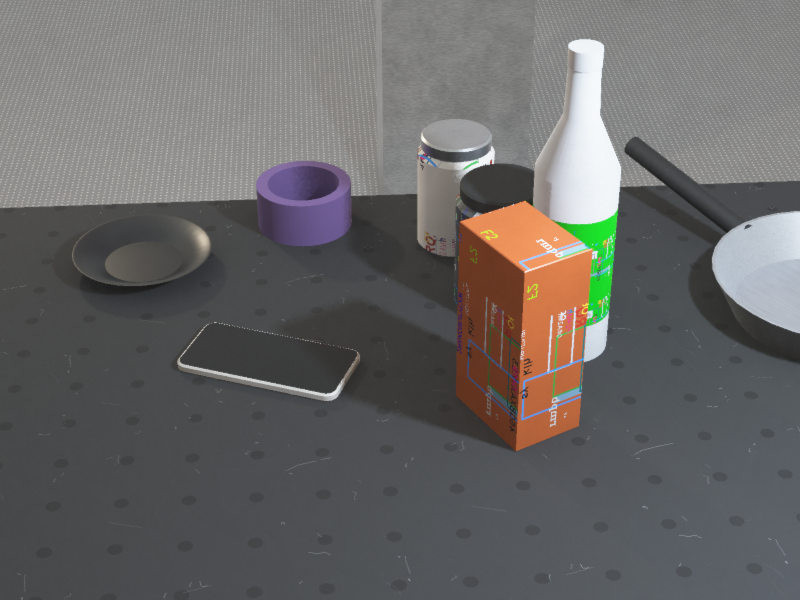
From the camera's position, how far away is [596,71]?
1.27m

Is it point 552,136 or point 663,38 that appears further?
point 663,38

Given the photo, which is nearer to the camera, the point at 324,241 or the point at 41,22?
the point at 324,241

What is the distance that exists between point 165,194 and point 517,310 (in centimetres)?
209.4

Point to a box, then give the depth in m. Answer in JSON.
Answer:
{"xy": [521, 323], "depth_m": 1.226}

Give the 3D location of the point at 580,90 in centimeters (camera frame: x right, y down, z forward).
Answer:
(15.3, -17.7, 128.1)

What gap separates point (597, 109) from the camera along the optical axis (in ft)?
4.25

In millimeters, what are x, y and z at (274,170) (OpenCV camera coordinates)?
(-135, -139, 1625)

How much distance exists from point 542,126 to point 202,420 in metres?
2.26

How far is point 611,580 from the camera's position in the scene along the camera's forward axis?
116.6 cm

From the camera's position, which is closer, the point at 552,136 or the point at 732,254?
the point at 552,136

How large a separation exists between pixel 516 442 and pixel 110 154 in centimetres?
225.6

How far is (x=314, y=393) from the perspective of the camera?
135.7 centimetres

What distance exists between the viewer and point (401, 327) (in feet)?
4.78

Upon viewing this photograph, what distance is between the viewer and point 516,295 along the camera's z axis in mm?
1220

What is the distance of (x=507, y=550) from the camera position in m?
1.19

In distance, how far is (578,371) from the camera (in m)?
1.29

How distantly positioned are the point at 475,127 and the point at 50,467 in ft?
1.81
